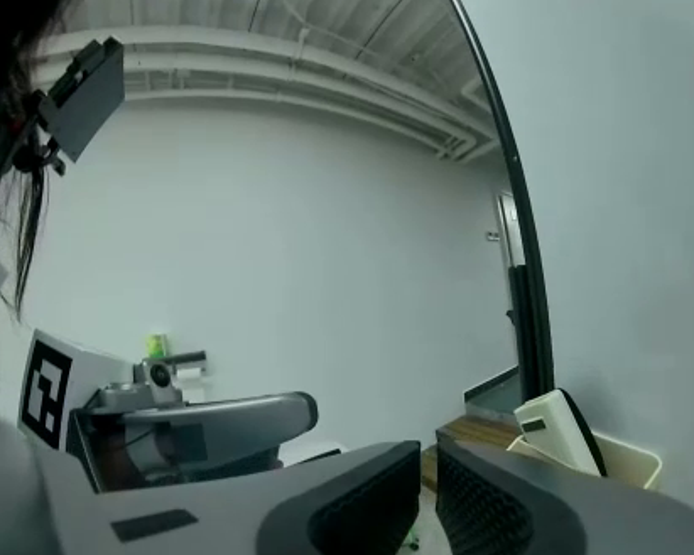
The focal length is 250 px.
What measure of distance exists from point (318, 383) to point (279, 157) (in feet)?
4.69

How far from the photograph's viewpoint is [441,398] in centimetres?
171.3

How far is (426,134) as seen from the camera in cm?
207.2

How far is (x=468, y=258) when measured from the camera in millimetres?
2138

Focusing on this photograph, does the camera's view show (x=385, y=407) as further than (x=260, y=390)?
Yes

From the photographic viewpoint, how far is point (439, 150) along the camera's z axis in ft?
7.20

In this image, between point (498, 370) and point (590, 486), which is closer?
point (590, 486)

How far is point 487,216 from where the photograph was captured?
2396mm

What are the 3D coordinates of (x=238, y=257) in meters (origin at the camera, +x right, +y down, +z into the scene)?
(-0.599, -0.117, 1.456)

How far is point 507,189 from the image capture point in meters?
2.68

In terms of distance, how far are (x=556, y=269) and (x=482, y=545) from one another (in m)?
0.20

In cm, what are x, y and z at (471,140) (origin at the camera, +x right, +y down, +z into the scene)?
(105.7, -129.5, 204.5)

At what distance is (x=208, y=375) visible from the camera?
1.26m

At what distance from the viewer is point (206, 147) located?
59.65 inches

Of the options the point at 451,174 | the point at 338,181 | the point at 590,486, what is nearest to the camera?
the point at 590,486

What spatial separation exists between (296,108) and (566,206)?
209.7 centimetres

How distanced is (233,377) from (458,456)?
4.769ft

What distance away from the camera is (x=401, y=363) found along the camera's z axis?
1.66 meters

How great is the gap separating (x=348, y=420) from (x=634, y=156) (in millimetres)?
1674

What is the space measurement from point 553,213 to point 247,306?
4.755 feet

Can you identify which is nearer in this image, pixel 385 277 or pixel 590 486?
pixel 590 486

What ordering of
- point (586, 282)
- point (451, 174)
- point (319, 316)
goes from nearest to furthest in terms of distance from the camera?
point (586, 282)
point (319, 316)
point (451, 174)

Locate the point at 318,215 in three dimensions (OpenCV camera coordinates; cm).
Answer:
(-18.9, -39.9, 169.0)
